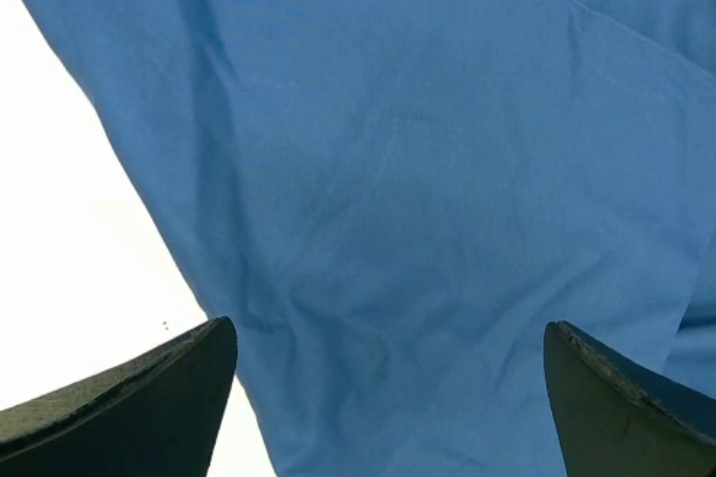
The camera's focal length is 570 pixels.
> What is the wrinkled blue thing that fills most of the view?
It is a piece of blue fabric with soft folds in it.
> gripper axis vs the cloth at pixel [428, 158]: inside 0.047 metres? Return JSON.
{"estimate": false}
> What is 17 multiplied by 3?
It's 51.
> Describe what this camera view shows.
A blue piece of fabric with soft creases covers most of the view, lying over a bright white surface that shows on the left. Two dark gripper fingers reach in from the lower left and lower right corners.
